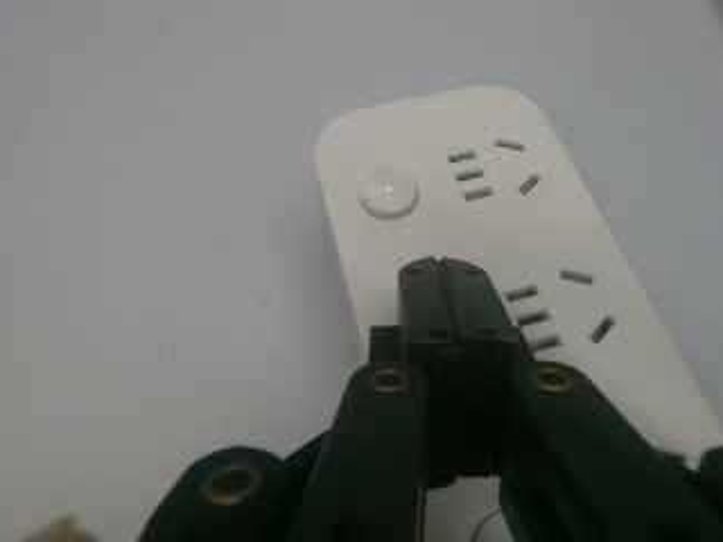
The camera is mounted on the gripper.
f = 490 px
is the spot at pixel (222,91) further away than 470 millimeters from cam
No.
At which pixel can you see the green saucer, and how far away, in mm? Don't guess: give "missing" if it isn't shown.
missing
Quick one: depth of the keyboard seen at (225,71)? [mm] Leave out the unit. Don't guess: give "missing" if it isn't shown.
missing
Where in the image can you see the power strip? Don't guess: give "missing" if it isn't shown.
(437,145)
